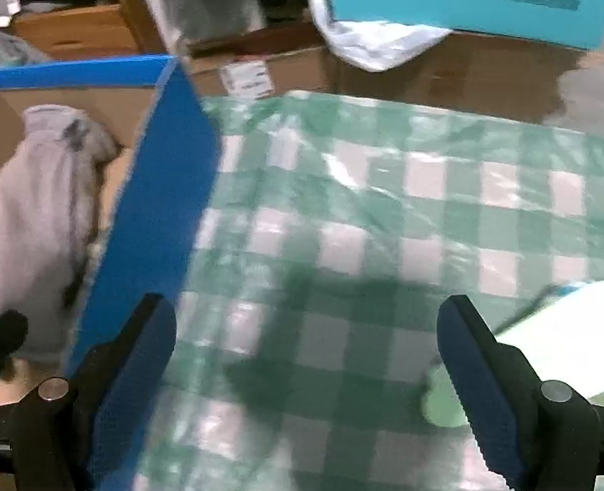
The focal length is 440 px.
Distance from point x=238, y=16 to the pale green sponge-like block at x=575, y=335? A rough figure will do.
approximately 0.79 meters
Distance from point x=573, y=170 to point x=225, y=374? A rough figure will do.
approximately 0.30 meters
Distance from point x=405, y=240 to point x=398, y=362? A rough figure will do.
approximately 0.09 meters
